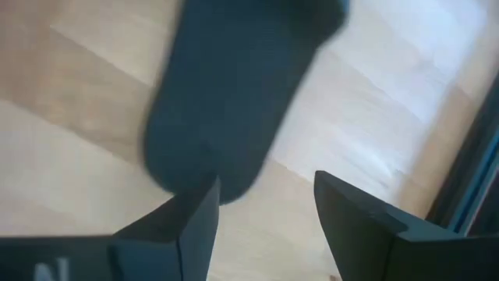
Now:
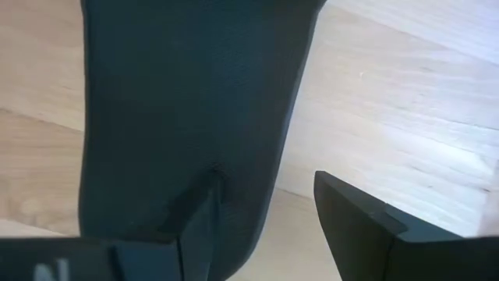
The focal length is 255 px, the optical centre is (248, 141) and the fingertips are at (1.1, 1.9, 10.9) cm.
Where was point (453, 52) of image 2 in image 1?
[382, 93]
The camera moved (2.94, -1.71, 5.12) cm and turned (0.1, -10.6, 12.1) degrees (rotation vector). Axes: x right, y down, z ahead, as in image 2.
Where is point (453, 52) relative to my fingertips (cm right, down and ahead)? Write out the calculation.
Match in image 1: (382, 93)
Lens distortion: small, but the shift is too small to rely on once the turn is undone
Estimated depth ≈ 12.9 cm
Right of the camera = (x − centre x) × depth ÷ focal length = (453 − 248) × 12.9 ÷ 255 = 10.4 cm
Down from the camera = (y − centre y) × depth ÷ focal length = (52 − 141) × 12.9 ÷ 255 = -4.5 cm
Offset = (right, down, depth) − fingertips = (10.4, -4.5, 12.9) − (1.1, 1.9, 10.9) = (9.3, -6.4, 2.0) cm
Is that point where the fingertips would close? no
